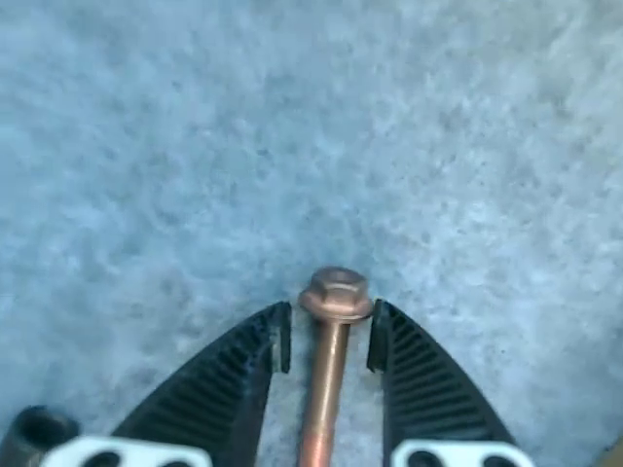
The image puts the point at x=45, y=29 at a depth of 4.6 inches.
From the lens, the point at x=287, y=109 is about 4.7 inches away.
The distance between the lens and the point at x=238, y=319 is 5.1 inches.
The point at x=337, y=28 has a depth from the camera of 4.6 inches.
